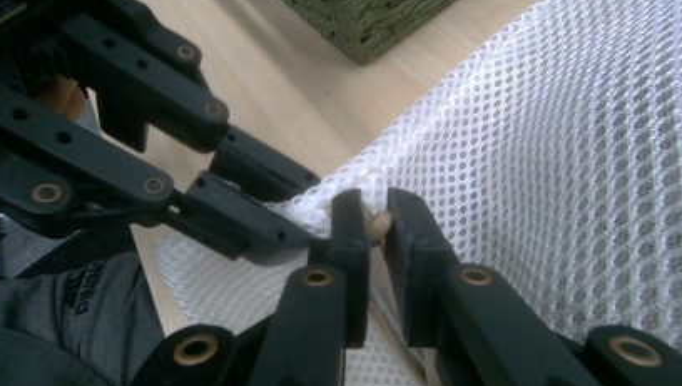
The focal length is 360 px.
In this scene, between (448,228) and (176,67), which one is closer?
(176,67)

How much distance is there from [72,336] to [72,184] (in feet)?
0.83

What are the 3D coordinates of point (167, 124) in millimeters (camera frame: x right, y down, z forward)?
(-57, -23, 119)

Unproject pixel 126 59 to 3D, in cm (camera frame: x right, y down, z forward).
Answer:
(-6.5, -4.0, 10.9)

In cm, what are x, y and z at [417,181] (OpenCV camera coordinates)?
(2.6, -0.4, 12.6)

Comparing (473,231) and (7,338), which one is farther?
(7,338)

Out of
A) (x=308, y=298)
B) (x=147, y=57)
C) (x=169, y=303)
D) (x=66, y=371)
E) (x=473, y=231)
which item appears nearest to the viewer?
(x=308, y=298)

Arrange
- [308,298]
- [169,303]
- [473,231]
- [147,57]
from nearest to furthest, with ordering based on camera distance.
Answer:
[308,298] → [147,57] → [473,231] → [169,303]

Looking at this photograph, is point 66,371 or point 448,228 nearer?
point 448,228

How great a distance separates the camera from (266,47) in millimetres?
265

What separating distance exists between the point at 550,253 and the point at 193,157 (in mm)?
211

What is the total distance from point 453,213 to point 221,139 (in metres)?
0.09

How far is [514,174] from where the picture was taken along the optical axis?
0.13 metres

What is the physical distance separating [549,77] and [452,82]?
38 mm

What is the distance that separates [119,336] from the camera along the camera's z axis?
0.27 meters

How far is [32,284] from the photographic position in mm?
301

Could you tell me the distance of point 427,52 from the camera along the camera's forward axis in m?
0.22

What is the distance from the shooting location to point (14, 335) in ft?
0.86

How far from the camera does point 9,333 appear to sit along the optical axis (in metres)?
0.26

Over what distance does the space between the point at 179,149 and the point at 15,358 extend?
0.19 metres

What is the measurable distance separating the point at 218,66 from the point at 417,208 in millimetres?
237

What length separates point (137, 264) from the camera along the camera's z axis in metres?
0.30

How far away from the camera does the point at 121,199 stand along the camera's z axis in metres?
0.09
